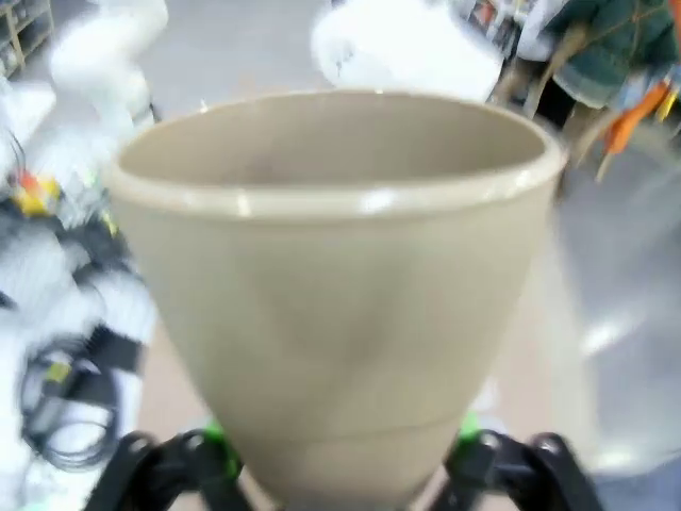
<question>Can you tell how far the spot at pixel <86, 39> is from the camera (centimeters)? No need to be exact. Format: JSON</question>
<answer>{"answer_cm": 40}</answer>
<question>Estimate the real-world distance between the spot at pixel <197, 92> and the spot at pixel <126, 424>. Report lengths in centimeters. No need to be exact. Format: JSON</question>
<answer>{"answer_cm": 197}</answer>
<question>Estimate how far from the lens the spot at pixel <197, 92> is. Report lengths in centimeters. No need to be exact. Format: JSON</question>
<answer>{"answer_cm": 195}</answer>
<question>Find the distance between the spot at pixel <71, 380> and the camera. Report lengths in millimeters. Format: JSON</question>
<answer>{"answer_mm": 497}</answer>
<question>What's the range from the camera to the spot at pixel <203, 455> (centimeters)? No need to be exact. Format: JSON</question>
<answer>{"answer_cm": 9}</answer>
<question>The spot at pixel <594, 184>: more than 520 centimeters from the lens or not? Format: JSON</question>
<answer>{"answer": false}</answer>
